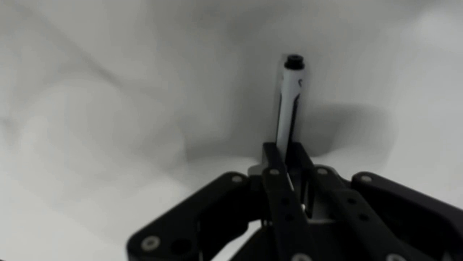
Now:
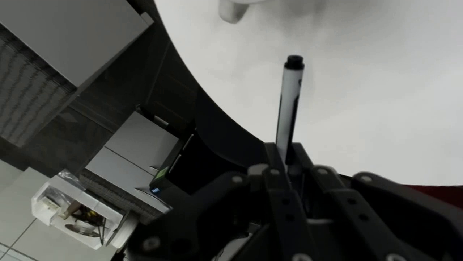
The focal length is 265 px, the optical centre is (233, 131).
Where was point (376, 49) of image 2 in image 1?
[94, 82]
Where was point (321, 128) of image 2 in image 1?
[72, 225]
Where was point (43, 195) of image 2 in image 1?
out of view
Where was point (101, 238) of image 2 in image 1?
out of view
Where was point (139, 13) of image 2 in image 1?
out of view
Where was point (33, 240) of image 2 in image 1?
out of view
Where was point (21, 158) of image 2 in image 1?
out of view
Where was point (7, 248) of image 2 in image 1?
out of view
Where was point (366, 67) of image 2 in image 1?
[93, 119]
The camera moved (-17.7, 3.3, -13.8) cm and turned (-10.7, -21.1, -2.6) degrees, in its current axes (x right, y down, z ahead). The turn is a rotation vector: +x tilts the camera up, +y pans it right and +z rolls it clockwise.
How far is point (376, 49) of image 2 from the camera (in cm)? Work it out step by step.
Match in image 1: (94, 82)
Lens distortion: small
Corrected for the turn = (94, 82) rotated by (10.7, 21.1, 2.6) degrees = (202, 33)
Disparity in x = 202 - 376 = -174 px
Pixels from centre = 202 - 233 = -31 px
Depth = (focal length × move right - pixels from centre × move ahead) / disparity = (265 × (-17.7) - (-31) × (-13.8)) / (-174) = (-4690.5 - 427.8) / (-174) = -5118.3 / (-174) = 29.4 cm
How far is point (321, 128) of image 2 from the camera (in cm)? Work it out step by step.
Match in image 1: (72, 225)
Lens distortion: small
Corrected for the turn = (72, 225) rotated by (10.7, 21.1, 2.6) degrees = (187, 159)
Disparity in x = 187 - 321 = -134 px
Pixels from centre = 187 - 233 = -46 px
Depth = (focal length × move right - pixels from centre × move ahead) / disparity = (265 × (-17.7) - (-46) × (-13.8)) / (-134) = (-4690.5 - 634.8) / (-134) = -5325.3 / (-134) = 39.7 cm
